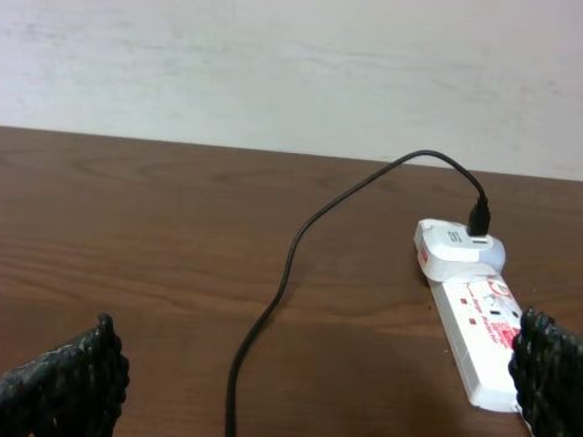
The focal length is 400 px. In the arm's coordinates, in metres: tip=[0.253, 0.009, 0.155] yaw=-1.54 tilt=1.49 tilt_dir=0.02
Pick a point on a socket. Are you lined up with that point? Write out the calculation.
Socket: at (486, 328)
Where the gripper would land if it went straight down: below the picture
Error right in the picture ≈ 0.140 m
Error up in the picture ≈ 0.154 m
Picture right, in the arm's axes = (cos(yaw), sin(yaw)) = (cos(-1.54), sin(-1.54)) = (0.031, -1.000)
Picture up, in the arm's axes = (-sin(yaw), cos(yaw)) = (1.000, 0.031)
Move = error right × picture right + error up × picture up = 0.140 × (0.031, -1.000) + 0.154 × (1.000, 0.031) = (0.158, -0.135) m
Goal = tip + move = (0.253, 0.009) + (0.158, -0.135) = (0.411, -0.126) m
Distance to move = √(0.158² + (-0.135)²) = 0.208 m
Lined up (within 0.02 m)? 0.208 ≥ 0.02, so no
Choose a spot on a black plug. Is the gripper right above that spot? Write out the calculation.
Black plug: at (480, 219)
Where the gripper would land if it went straight down: below the picture
Error right in the picture ≈ 0.149 m
Error up in the picture ≈ 0.232 m
Picture right, in the arm's axes = (cos(yaw), sin(yaw)) = (cos(-1.54), sin(-1.54)) = (0.031, -1.000)
Picture up, in the arm's axes = (-sin(yaw), cos(yaw)) = (1.000, 0.031)
Move = error right × picture right + error up × picture up = 0.149 × (0.031, -1.000) + 0.232 × (1.000, 0.031) = (0.237, -0.142) m
Goal = tip + move = (0.253, 0.009) + (0.237, -0.142) = (0.490, -0.133) m
Distance to move = √(0.237² + (-0.142)²) = 0.276 m
Lined up (within 0.02 m)? 0.276 ≥ 0.02, so no
